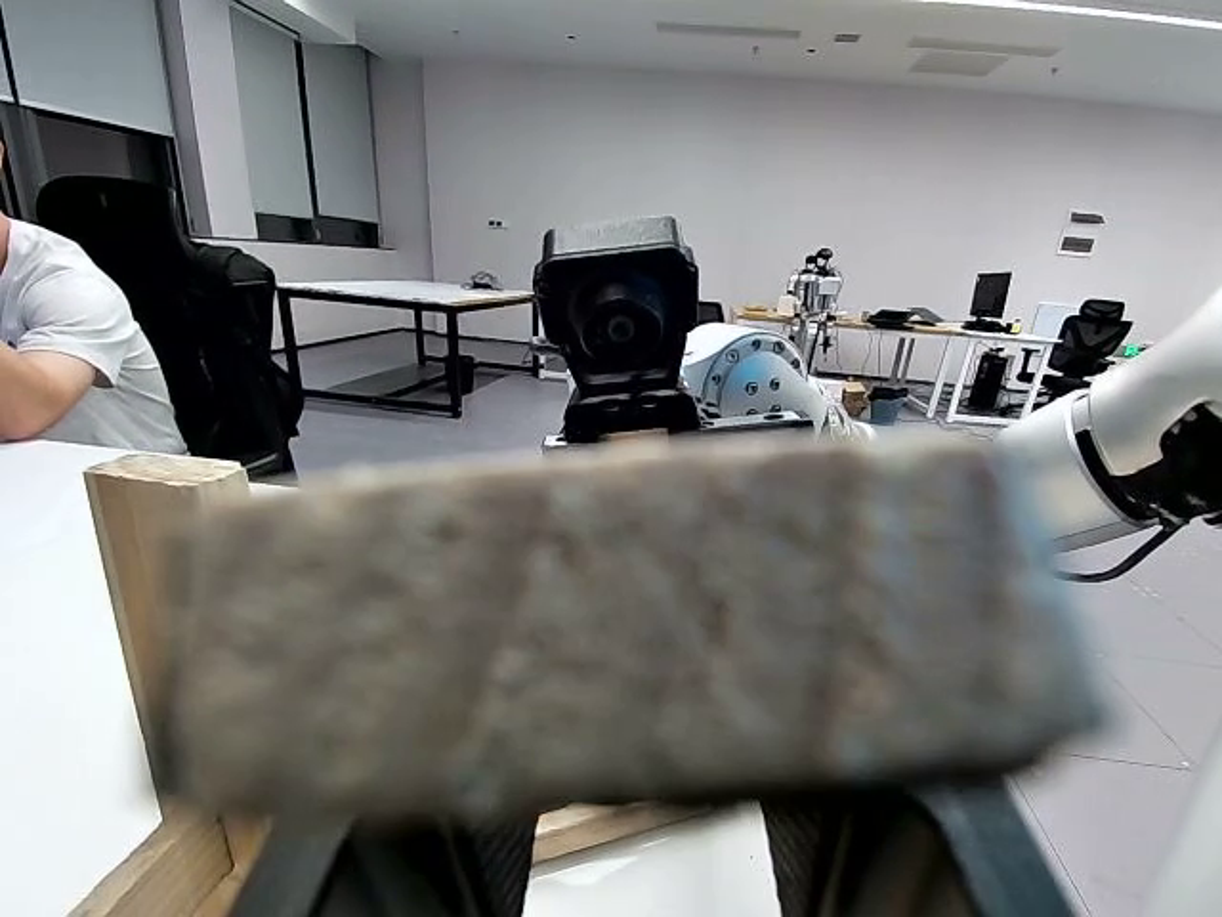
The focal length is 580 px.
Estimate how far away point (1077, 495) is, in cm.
27.7
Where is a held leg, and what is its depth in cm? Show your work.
Pixel: (631, 633)
Endpoints: (161, 670), (1066, 588)
Apparent size = sqrt((1066 - 161)**2 + (670 - 588)**2) = 909 px
Actual size ~ 8.6 cm
Depth = focal length * actual size / apparent size = 580 * 8.6 / 909 = 5.5 cm
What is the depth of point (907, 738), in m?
0.05
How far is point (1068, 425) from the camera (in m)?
0.28
